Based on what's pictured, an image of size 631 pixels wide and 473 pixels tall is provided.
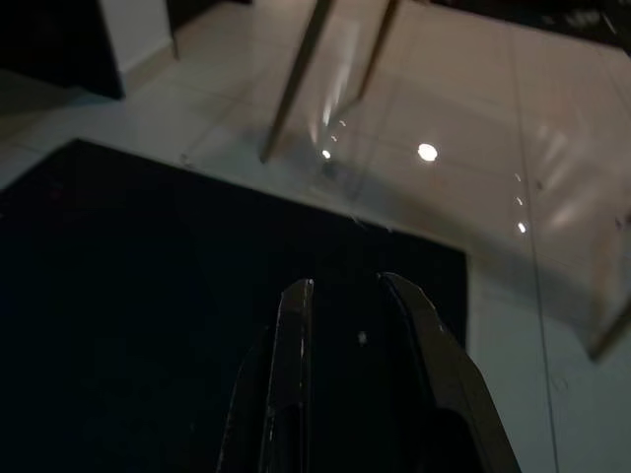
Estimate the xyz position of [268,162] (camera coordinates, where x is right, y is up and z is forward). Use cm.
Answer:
(-14.1, 20.3, 120.2)

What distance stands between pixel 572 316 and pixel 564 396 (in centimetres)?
21.7

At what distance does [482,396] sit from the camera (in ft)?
0.22

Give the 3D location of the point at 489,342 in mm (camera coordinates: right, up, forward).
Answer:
(389, -252, 897)

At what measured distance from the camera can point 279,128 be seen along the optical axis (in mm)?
1123

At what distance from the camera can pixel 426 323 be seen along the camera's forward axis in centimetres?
8.1

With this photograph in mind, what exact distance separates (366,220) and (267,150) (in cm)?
35.2

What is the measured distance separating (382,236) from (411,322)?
98.2 cm

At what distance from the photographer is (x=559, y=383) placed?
2.825 feet

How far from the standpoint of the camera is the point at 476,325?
919mm

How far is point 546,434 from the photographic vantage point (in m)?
0.80

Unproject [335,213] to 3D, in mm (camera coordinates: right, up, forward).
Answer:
(54, 45, 1085)

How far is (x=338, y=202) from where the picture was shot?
3.692 feet

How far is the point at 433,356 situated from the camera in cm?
7.3

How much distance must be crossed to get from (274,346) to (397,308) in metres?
0.03

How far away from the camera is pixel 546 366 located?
34.77 inches

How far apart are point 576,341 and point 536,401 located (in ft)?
0.67

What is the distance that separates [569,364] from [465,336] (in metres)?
0.24
